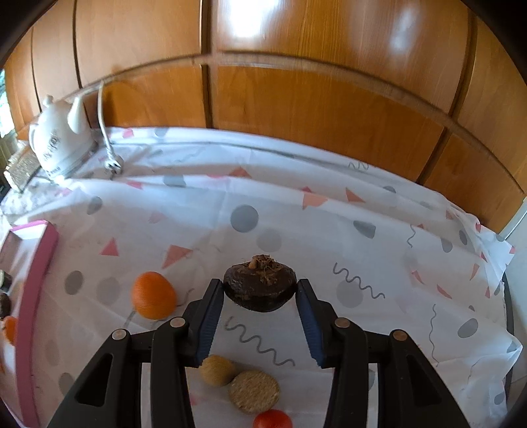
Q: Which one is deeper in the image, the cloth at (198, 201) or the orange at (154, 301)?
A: The cloth sits farther back.
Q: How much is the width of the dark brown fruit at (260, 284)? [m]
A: That'd be about 0.037 meters.
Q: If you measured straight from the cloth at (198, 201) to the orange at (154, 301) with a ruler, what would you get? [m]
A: Roughly 0.125 meters.
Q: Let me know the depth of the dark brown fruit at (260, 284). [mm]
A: Close to 105 millimeters.
